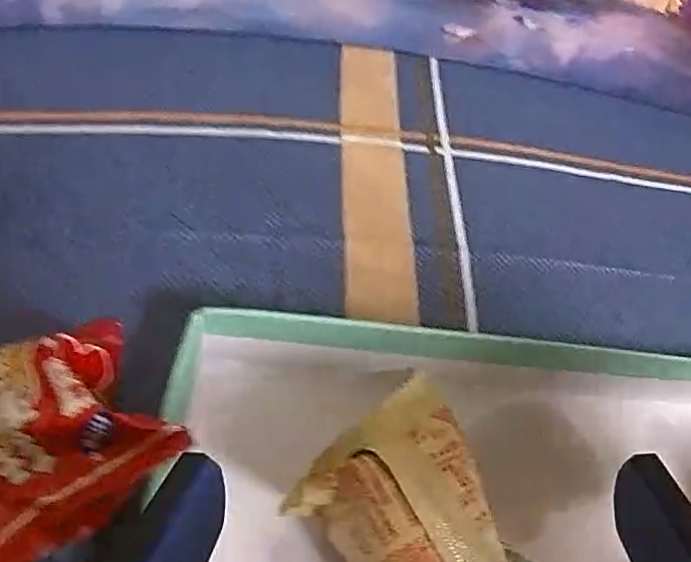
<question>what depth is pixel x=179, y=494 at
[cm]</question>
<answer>About 9.6cm</answer>
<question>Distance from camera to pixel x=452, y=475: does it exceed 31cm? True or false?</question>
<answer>False</answer>
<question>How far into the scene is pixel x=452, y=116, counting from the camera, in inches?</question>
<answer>About 10.8in</answer>
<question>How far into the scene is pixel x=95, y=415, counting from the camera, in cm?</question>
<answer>About 13.3cm</answer>
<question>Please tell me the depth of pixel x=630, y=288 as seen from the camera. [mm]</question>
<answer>About 243mm</answer>
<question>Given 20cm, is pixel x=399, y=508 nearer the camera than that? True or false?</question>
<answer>True</answer>
